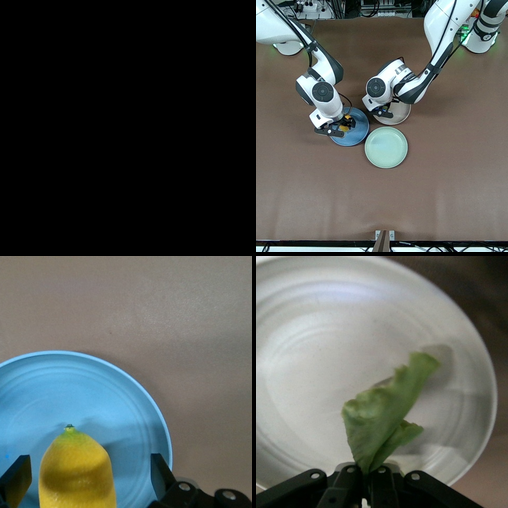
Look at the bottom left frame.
What's the depth of the blue plate at x=109, y=397 in this frame, in inches? A rough figure will do.
Roughly 7 inches.

Is the blue plate at x=109, y=397 within 1 inch of the gripper's line of approach?
No

